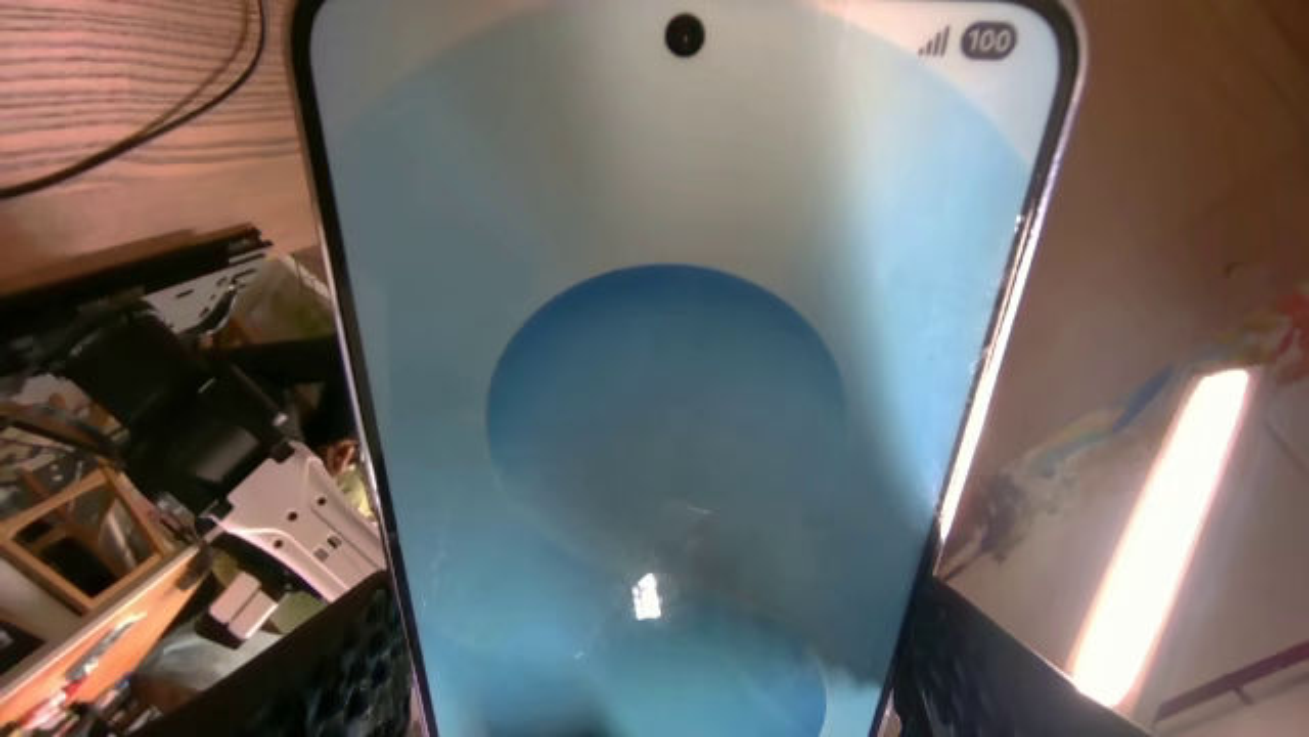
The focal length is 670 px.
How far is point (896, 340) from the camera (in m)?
0.07
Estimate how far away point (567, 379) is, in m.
0.07
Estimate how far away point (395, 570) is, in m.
0.09
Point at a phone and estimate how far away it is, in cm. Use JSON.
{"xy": [680, 205], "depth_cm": 6.6}
